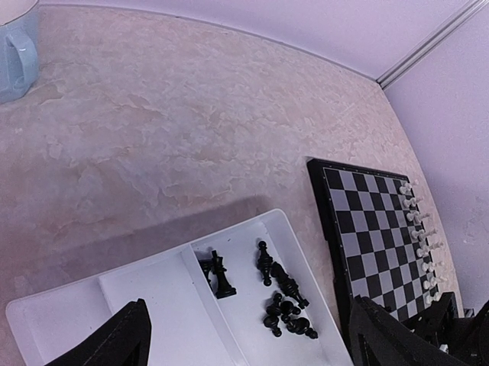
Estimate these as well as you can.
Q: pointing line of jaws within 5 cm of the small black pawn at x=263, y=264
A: no
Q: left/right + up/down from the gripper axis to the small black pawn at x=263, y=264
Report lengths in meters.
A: The sideways and vertical offset from the gripper's axis to the small black pawn at x=263, y=264 is 0.018 m right and 0.105 m down.
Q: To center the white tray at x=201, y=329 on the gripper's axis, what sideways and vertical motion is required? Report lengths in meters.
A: The alignment correction needed for the white tray at x=201, y=329 in the tool frame is 0.040 m left and 0.127 m down.
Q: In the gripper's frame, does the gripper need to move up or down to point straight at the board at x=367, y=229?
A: In the gripper frame, pointing straight at the board at x=367, y=229 requires the gripper to move down.
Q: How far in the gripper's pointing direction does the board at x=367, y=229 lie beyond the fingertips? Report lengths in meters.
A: In the pointing direction, the distance still to close between the jaws and the board at x=367, y=229 is 0.230 m.
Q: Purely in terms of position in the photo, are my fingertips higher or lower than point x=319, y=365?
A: The fingertips are higher in the photo.
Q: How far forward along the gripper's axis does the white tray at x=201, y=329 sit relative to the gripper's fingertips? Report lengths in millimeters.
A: In the gripper's forward direction, the gap from the tips to the white tray at x=201, y=329 measures 75 mm.
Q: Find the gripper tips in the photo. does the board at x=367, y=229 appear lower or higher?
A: In the photo, the board at x=367, y=229 appears higher than the gripper tips.
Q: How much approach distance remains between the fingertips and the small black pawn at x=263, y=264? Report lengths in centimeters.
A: Counting only the direction the gripper points, the small black pawn at x=263, y=264 is ahead of the jaw tips by 14.0 cm.
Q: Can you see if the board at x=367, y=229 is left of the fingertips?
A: no
